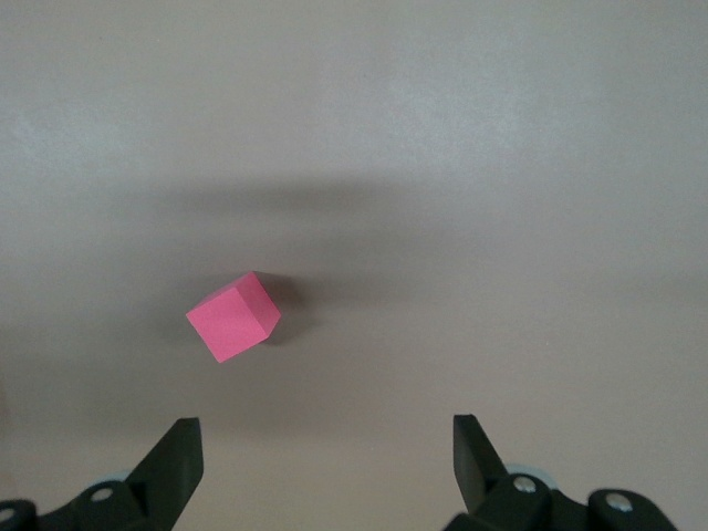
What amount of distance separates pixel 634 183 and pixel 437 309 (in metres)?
0.231

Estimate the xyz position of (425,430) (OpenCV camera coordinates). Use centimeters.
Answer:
(8.0, 19.1, 49.8)

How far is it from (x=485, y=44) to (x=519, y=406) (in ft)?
1.252

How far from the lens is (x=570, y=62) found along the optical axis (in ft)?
1.300

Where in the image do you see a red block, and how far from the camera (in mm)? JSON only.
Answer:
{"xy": [232, 315], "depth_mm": 413}

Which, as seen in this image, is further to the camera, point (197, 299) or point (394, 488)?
point (394, 488)

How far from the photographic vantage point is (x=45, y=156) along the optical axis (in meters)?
0.446

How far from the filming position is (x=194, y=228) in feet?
1.495

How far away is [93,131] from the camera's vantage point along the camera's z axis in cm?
43.7

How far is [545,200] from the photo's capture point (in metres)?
0.428

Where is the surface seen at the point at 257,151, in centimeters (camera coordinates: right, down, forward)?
(-10.1, -11.8, 43.2)

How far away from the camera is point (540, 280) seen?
0.447 meters

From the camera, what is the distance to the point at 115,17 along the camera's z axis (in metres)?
0.409

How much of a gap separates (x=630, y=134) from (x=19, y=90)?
60.8cm

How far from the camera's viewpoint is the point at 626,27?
386mm

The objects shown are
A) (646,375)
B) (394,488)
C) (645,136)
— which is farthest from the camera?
(394,488)

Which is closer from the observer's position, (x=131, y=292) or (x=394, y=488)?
(x=131, y=292)

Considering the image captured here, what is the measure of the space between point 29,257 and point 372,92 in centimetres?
41.8
